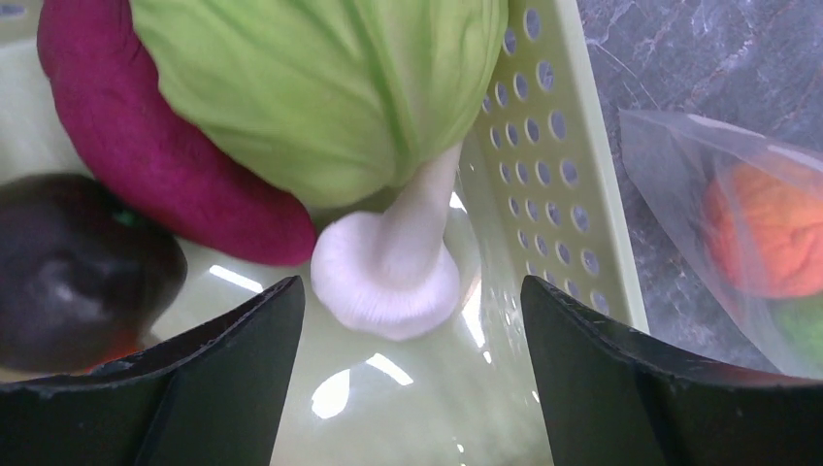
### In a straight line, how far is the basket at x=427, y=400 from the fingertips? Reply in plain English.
3.4 inches, roughly.

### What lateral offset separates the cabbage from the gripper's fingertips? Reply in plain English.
0.7 inches left or so.

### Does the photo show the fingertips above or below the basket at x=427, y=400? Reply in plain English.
In the photo, the fingertips are above the basket at x=427, y=400.

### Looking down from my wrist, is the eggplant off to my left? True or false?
true

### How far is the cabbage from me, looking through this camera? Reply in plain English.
Maybe 3.7 inches.

